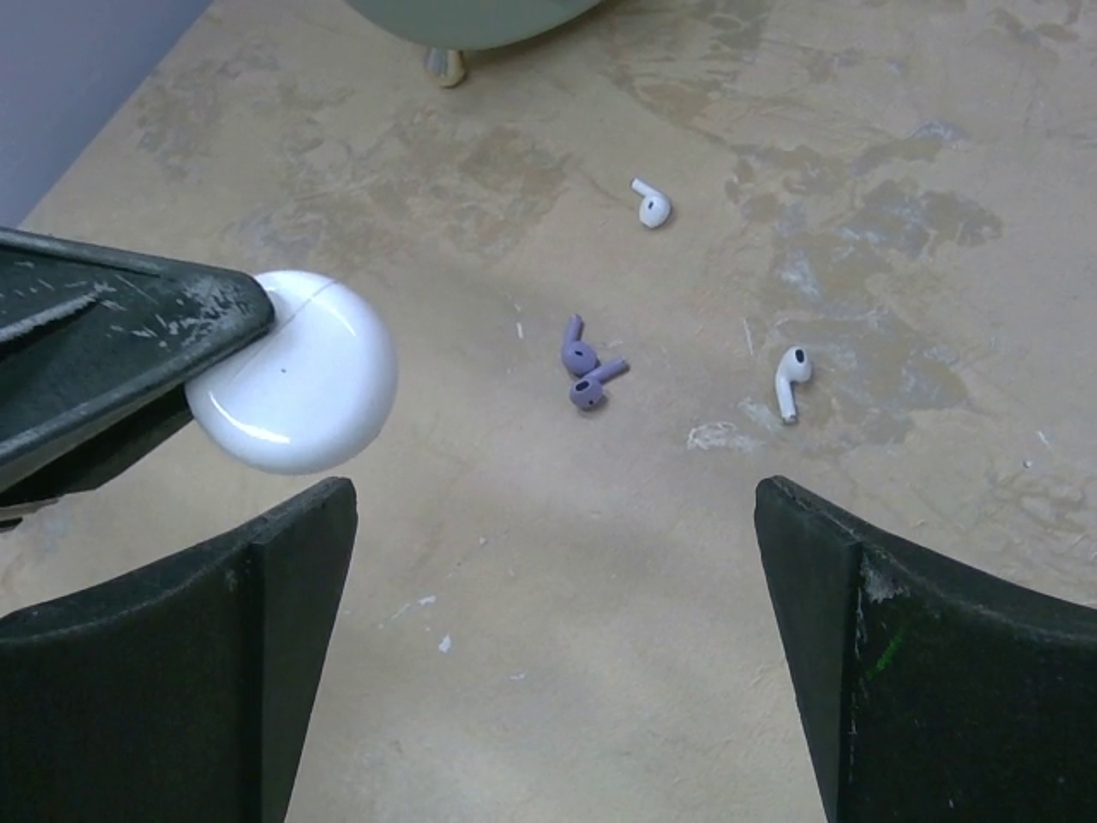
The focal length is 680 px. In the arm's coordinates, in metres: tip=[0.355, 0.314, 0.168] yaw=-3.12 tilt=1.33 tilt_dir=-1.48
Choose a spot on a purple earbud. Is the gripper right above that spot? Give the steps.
Purple earbud: at (588, 393)
Where the gripper would land: (657, 603)
Error right in the image ≈ -0.024 m
Error up in the image ≈ 0.094 m
Image right, in the arm's axes = (cos(yaw), sin(yaw)) = (cos(-3.12), sin(-3.12)) = (-1.000, -0.022)
Image up, in the arm's axes = (-sin(yaw), cos(yaw)) = (0.022, -1.000)
Move = error right × image right + error up × image up = -0.024 × (-1.000, -0.022) + 0.094 × (0.022, -1.000) = (0.026, -0.093) m
Target = tip + move = (0.355, 0.314) + (0.026, -0.093) = (0.381, 0.221) m
Distance to move = √(0.026² + (-0.093)²) = 0.097 m
Lined up (within 0.02 m)? 0.097 ≥ 0.02, so no
